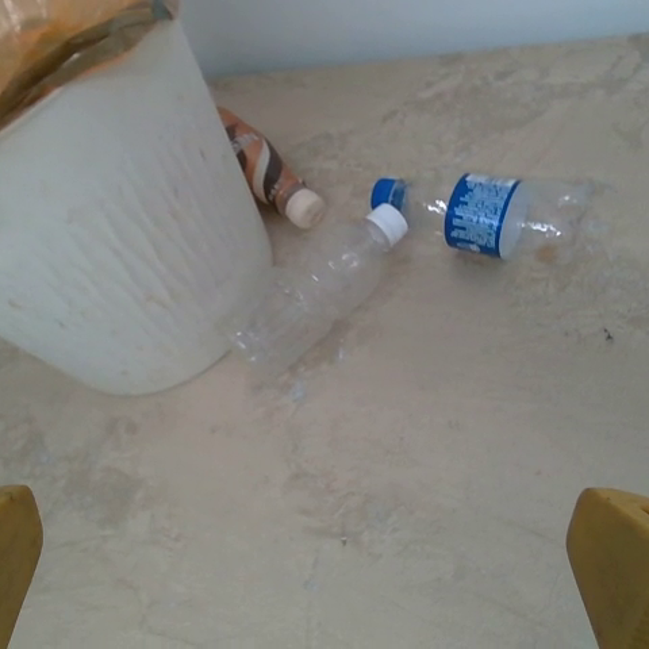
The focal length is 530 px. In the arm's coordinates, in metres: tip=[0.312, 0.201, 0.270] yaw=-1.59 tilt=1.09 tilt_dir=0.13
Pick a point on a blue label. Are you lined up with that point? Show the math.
Blue label: pixel (479, 203)
Where the gripper would land, going straight down: (437, 632)
Error right in the image ≈ 0.069 m
Error up in the image ≈ 0.253 m
Image right, in the arm's axes = (cos(yaw), sin(yaw)) = (cos(-1.59), sin(-1.59)) = (-0.019, -1.000)
Image up, in the arm's axes = (-sin(yaw), cos(yaw)) = (1.000, -0.019)
Move = error right × image right + error up × image up = 0.069 × (-0.019, -1.000) + 0.253 × (1.000, -0.019) = (0.252, -0.074) m
Goal = tip + move = (0.312, 0.201) + (0.252, -0.074) = (0.564, 0.127) m
Distance to move = √(0.252² + (-0.074)²) = 0.263 m
Lined up (within 0.02 m)? 0.263 ≥ 0.02, so no
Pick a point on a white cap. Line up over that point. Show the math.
White cap: pixel (386, 215)
Where the gripper would land, going straight down: (437, 632)
Error right in the image ≈ 0.003 m
Error up in the image ≈ 0.271 m
Image right, in the arm's axes = (cos(yaw), sin(yaw)) = (cos(-1.59), sin(-1.59)) = (-0.019, -1.000)
Image up, in the arm's axes = (-sin(yaw), cos(yaw)) = (1.000, -0.019)
Move = error right × image right + error up × image up = 0.003 × (-0.019, -1.000) + 0.271 × (1.000, -0.019) = (0.271, -0.008) m
Goal = tip + move = (0.312, 0.201) + (0.271, -0.008) = (0.583, 0.193) m
Distance to move = √(0.271² + (-0.008)²) = 0.271 m
Lined up already (within 0.02 m)? 0.271 ≥ 0.02, so no
